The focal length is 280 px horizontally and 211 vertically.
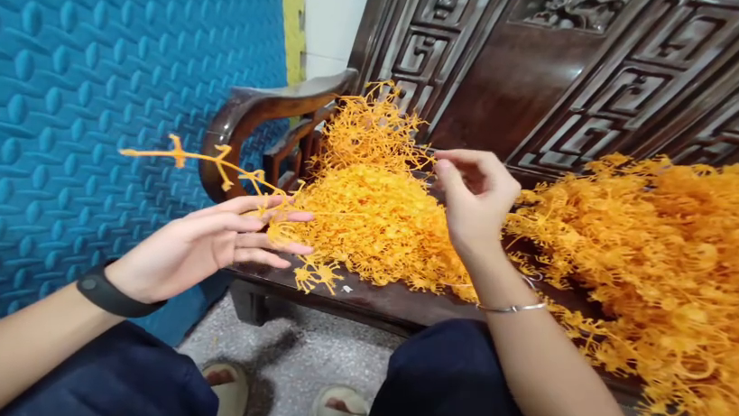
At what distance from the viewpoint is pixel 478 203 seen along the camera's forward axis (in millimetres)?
263

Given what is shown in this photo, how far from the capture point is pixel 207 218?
0.163 meters

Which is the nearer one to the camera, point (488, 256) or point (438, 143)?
point (488, 256)

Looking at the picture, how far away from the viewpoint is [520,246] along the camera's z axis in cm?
56.2

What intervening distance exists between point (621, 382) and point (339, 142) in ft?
1.963

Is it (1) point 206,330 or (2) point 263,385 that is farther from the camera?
(1) point 206,330

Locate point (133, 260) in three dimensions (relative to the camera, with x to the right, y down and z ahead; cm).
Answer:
(-13.8, 4.0, 14.0)

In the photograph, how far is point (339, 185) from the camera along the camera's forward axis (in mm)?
442

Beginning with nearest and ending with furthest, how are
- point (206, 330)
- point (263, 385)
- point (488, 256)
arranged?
point (488, 256), point (263, 385), point (206, 330)

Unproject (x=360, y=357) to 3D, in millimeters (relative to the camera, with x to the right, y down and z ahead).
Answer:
(-20, 444, 602)

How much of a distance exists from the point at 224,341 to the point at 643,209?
31.66 inches

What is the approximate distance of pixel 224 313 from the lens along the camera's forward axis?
587 millimetres

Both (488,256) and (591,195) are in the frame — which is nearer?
(488,256)

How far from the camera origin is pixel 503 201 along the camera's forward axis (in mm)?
264

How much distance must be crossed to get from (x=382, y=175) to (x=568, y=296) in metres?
0.379

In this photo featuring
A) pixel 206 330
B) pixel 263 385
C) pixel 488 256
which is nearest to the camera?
pixel 488 256

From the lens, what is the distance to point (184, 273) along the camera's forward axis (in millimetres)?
170

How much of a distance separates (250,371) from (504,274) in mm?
565

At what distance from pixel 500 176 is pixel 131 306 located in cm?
30.4

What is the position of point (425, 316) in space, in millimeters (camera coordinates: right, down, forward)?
(73, 194, 386)

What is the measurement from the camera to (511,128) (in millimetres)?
665

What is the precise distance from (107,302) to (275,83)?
555mm

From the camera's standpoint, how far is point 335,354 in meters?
0.588
